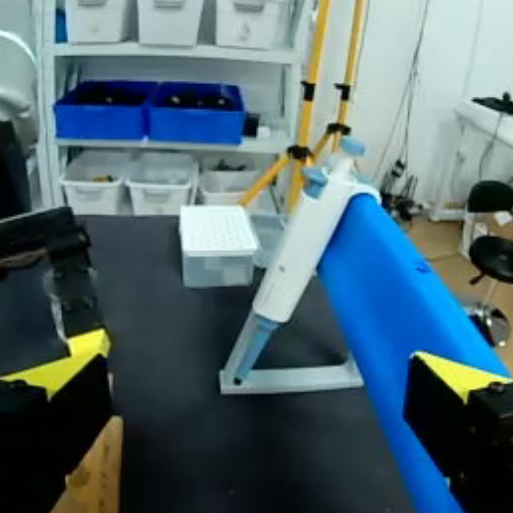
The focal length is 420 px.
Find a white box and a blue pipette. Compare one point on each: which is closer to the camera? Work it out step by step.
White box: at (215, 245), depth: about 58.0 cm
Blue pipette: at (303, 243), depth: about 28.6 cm
Depths: 28.6 < 58.0
Answer: blue pipette
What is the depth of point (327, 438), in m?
0.384
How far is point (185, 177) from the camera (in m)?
2.111
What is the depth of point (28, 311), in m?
0.494
